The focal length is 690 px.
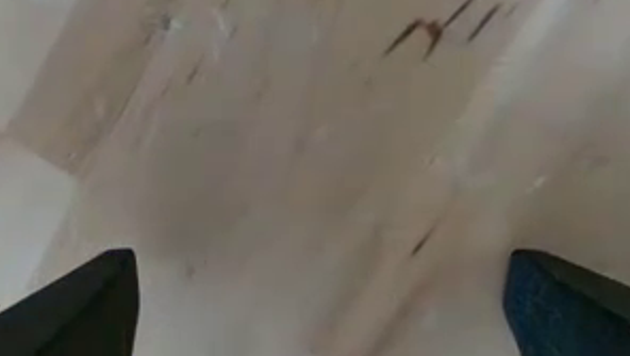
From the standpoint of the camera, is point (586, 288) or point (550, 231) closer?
point (586, 288)

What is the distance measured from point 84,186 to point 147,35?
29 mm

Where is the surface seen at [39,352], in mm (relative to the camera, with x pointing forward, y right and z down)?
(69, -28, 18)

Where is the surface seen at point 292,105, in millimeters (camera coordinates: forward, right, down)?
(112, -4, -12)

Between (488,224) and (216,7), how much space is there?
0.056 m

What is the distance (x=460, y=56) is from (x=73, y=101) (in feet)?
0.210

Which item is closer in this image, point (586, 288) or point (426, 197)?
point (586, 288)

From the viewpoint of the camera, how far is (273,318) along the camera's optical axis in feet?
0.404

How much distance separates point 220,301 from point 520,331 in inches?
1.99

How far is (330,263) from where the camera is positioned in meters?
0.119

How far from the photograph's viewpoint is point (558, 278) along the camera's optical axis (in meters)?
0.095

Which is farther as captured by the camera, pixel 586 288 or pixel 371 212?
pixel 371 212

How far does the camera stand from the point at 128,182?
0.118 metres

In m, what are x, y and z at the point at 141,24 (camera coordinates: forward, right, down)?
(0.110, -0.028, -0.025)

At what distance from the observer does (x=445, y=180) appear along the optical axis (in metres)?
0.114

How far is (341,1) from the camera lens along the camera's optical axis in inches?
4.19

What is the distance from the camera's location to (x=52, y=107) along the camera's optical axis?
0.115 metres

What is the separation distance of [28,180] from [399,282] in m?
0.067

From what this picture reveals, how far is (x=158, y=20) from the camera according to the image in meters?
0.109

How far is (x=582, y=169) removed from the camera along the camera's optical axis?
0.111 meters

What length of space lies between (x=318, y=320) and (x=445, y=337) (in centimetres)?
2.2
